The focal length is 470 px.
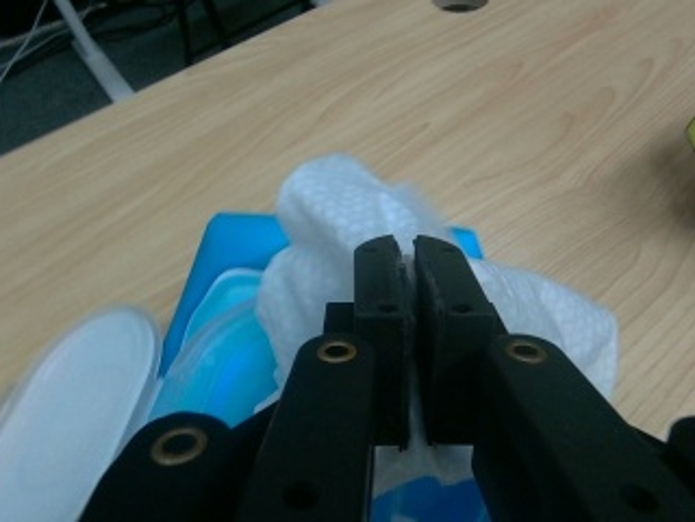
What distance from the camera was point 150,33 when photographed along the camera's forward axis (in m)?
1.658

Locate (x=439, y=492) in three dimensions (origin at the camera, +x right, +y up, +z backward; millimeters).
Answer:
(26, -64, -129)

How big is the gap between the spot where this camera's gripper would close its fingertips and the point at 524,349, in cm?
4.5

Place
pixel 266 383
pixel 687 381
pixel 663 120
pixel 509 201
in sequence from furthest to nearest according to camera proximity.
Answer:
pixel 663 120
pixel 509 201
pixel 687 381
pixel 266 383

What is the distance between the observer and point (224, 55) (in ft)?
1.312

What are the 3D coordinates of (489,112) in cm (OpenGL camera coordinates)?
(9.8, 10.2, -32.0)

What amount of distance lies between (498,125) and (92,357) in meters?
0.269

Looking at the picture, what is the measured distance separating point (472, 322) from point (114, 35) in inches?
78.07

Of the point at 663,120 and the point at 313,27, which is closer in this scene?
the point at 663,120

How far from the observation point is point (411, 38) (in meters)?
0.384

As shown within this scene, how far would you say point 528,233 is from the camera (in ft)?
0.843

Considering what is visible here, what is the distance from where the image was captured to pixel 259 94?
14.21 inches

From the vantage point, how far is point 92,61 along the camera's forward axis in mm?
1499

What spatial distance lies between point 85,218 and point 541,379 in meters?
0.309

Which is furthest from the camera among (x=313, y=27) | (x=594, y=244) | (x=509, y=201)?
(x=313, y=27)

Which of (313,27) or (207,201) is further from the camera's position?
(313,27)

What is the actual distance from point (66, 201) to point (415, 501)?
29.5cm

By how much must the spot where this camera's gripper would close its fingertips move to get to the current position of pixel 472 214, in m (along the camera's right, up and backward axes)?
(0.059, 0.034, -0.156)

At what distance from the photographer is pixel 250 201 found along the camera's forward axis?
29.5 cm

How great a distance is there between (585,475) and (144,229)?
0.944 ft

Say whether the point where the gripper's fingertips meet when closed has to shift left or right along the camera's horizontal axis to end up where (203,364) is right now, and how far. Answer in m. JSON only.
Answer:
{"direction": "left", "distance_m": 0.059}

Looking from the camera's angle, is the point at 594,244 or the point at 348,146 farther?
the point at 348,146

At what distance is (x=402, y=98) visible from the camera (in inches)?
13.33

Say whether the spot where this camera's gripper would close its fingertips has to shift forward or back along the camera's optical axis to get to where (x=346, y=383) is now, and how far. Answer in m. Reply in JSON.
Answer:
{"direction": "back", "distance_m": 0.048}

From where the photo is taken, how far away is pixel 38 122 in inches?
55.95

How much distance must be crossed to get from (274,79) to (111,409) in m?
0.291

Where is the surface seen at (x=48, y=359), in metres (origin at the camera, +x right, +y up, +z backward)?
(-0.114, -0.038, -0.182)
